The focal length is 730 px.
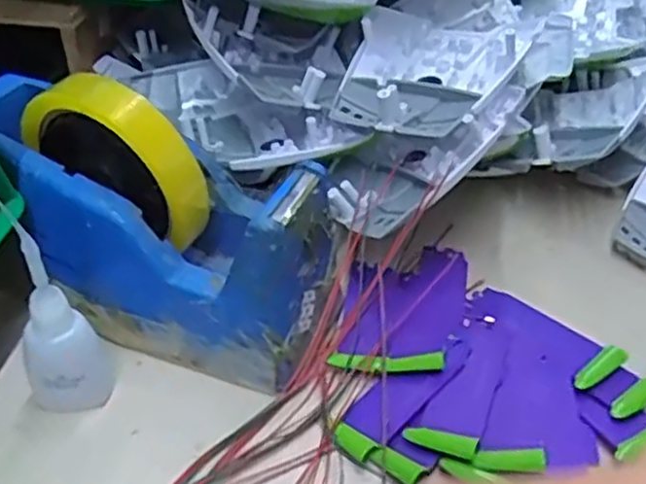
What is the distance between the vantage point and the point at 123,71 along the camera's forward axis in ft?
1.631

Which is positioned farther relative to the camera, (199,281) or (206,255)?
(206,255)

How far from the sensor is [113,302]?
35.4 centimetres

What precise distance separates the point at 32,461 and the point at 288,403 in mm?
116

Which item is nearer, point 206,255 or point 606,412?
point 606,412

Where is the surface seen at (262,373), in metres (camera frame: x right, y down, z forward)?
(-0.028, 0.061, 0.339)

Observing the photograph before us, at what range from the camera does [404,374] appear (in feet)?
1.122

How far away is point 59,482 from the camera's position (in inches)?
12.19

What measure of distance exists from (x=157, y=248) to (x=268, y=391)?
85 millimetres

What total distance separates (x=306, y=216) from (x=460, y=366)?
0.334ft

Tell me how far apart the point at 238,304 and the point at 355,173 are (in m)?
0.124

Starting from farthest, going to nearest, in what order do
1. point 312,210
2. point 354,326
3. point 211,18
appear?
point 211,18, point 354,326, point 312,210

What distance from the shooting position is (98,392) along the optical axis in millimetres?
335

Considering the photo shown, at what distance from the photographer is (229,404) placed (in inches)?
13.53

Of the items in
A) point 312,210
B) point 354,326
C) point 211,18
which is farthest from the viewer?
point 211,18

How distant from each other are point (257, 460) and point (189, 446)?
34 mm

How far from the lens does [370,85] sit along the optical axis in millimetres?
409

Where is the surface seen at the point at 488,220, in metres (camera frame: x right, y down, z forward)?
(0.099, -0.013, 0.444)

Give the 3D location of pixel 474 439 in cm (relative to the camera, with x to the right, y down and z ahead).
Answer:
(6.4, 8.4, 31.4)

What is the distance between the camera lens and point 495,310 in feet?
1.250

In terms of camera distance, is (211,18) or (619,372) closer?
(619,372)

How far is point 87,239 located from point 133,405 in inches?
3.18

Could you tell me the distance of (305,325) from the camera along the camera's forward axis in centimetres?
34.8
